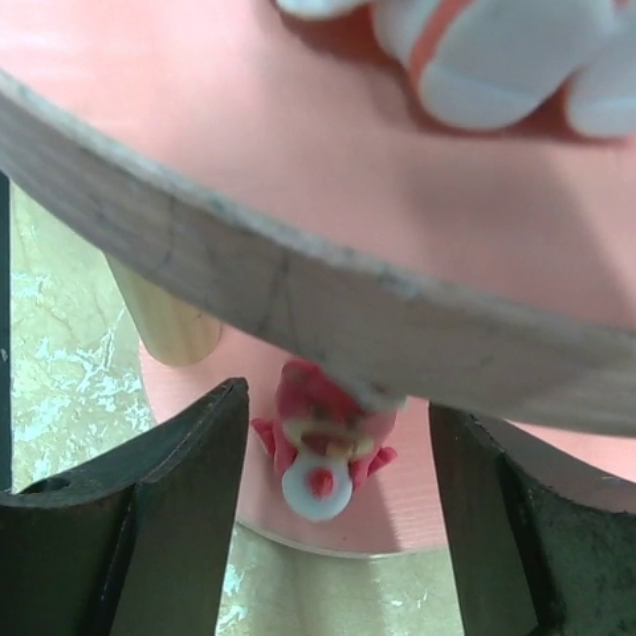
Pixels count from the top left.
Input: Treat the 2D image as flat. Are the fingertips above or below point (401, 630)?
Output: Above.
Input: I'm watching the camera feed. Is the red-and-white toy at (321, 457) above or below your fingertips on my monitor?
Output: Below.
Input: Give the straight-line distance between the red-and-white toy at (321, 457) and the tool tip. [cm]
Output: About 2.2 centimetres.
